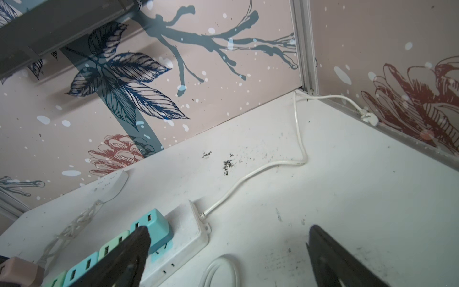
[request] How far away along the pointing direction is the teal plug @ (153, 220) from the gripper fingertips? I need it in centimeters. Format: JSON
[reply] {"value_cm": 9.1}
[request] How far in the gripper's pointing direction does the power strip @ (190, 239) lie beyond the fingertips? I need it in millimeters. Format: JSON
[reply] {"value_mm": 85}
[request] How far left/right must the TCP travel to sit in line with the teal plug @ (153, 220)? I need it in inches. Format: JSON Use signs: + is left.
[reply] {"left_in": 4.0}
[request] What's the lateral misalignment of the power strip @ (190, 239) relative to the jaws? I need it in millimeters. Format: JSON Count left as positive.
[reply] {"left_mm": 53}
